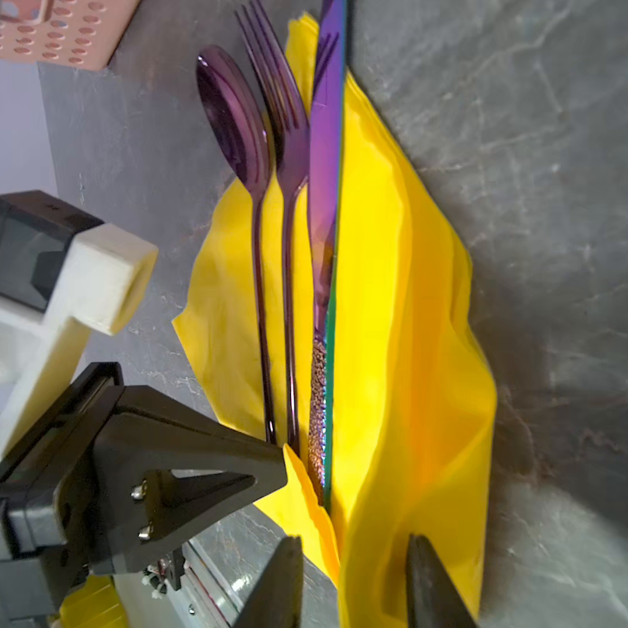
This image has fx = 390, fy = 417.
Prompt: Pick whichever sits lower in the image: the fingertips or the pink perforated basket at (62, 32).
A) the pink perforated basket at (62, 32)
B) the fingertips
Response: B)

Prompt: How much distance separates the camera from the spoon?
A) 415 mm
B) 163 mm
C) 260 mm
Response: B)

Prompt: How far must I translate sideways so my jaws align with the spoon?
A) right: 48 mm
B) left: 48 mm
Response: B)

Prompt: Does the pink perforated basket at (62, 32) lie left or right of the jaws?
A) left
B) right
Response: A)

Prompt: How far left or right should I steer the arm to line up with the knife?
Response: left: 8 mm

